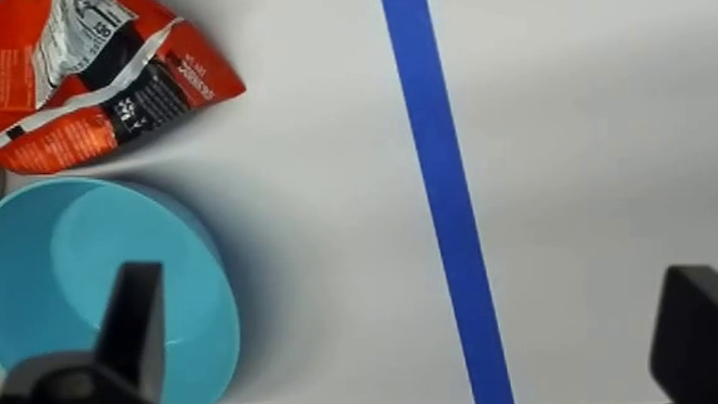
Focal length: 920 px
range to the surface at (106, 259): 59 centimeters.
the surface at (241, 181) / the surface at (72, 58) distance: 14 centimeters.
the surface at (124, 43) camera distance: 47 centimeters.
